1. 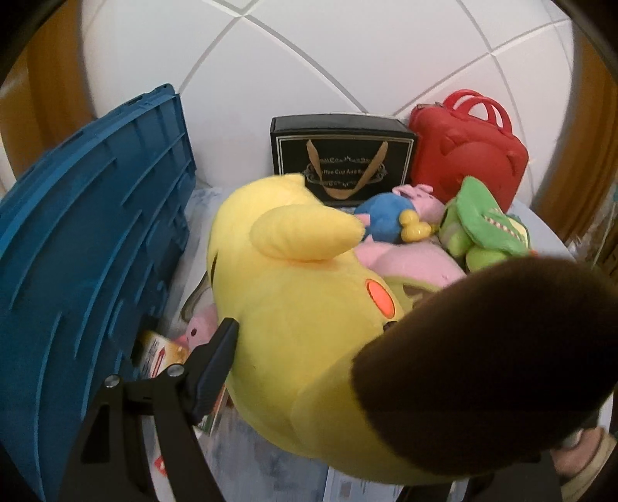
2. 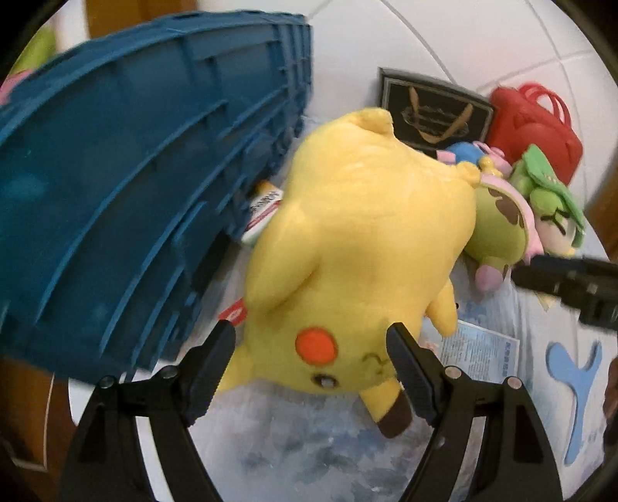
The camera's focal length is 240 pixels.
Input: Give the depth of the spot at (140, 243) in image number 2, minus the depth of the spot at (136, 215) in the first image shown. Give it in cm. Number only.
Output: -9.1
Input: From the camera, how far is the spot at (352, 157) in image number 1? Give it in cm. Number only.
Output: 41.2
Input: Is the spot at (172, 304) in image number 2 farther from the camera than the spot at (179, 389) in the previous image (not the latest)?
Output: yes
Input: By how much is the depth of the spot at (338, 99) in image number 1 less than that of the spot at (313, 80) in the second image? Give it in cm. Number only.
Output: 7.3
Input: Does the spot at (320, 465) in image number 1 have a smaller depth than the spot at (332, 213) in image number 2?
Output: no
